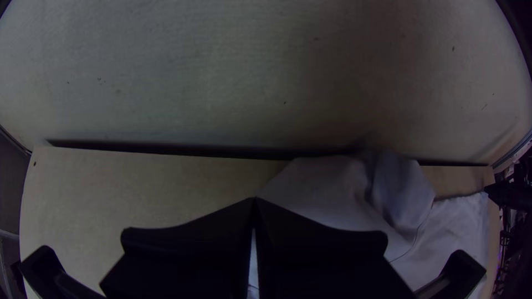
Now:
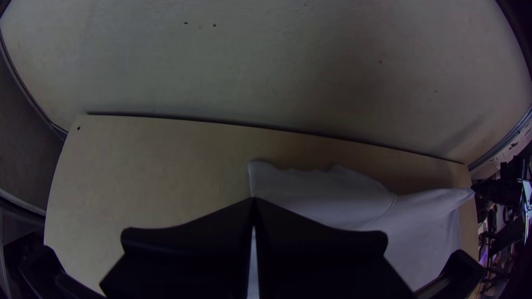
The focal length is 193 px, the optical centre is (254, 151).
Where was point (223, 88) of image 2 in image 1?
[182, 94]
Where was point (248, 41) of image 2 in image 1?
out of view
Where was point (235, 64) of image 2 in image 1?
[190, 46]
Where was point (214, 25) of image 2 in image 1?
out of view
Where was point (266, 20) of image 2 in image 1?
out of view
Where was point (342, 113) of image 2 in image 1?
[387, 123]
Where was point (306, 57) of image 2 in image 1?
[340, 21]
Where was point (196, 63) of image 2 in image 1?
[124, 57]
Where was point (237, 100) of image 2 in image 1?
[211, 112]
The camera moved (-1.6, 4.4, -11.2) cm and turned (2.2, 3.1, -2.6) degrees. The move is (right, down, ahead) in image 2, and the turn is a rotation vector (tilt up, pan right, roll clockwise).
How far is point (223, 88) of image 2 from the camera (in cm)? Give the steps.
In image 1: (182, 94)
Lens distortion: too large to triangulate
Estimated depth ≈ 23.4 cm
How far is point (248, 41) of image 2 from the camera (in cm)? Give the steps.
In image 1: out of view, so can't triangulate
Estimated depth ≈ 17.5 cm
